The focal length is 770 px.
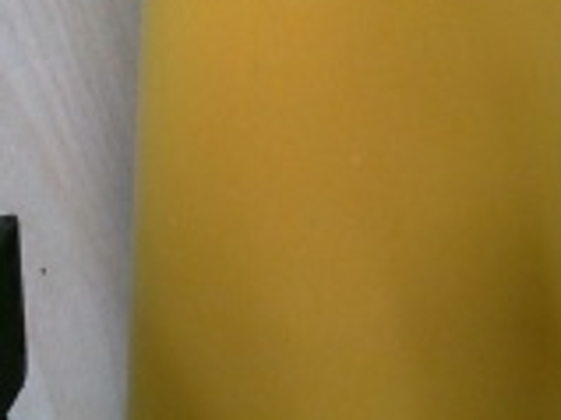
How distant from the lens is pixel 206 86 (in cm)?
11.7

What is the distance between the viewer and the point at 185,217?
117mm

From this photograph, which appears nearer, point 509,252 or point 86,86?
point 509,252

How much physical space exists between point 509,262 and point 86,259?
77 mm

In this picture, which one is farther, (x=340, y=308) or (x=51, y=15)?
(x=51, y=15)

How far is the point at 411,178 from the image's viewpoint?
0.119 meters

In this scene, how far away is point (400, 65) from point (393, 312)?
38 millimetres

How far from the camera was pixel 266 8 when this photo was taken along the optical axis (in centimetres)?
11.7

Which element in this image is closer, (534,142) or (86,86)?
(534,142)

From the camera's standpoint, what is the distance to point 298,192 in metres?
0.118

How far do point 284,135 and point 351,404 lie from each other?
0.140 feet

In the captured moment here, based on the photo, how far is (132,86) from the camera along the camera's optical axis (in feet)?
0.479

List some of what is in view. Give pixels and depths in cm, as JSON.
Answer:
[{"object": "sponge", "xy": [368, 164], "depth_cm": 11.8}]

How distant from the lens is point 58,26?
14.5 centimetres

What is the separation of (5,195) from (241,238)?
0.054 metres

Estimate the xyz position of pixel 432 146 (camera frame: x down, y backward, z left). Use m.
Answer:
(-0.010, -0.119, -0.023)

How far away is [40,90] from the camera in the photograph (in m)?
0.145

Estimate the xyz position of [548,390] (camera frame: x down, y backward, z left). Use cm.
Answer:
(2.8, -12.2, -4.1)
